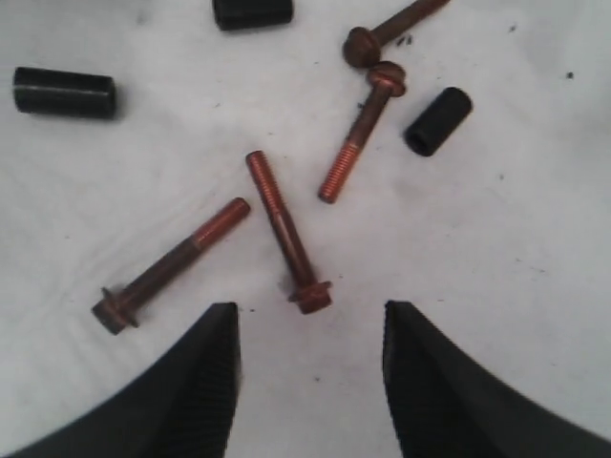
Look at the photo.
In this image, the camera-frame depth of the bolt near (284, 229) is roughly 20.7cm.
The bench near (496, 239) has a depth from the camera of 24.7cm.
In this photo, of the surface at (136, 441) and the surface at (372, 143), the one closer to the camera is the surface at (136, 441).
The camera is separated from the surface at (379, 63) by 22.6cm.
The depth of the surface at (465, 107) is 23.2cm.
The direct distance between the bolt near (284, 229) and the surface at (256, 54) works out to 8.3cm.
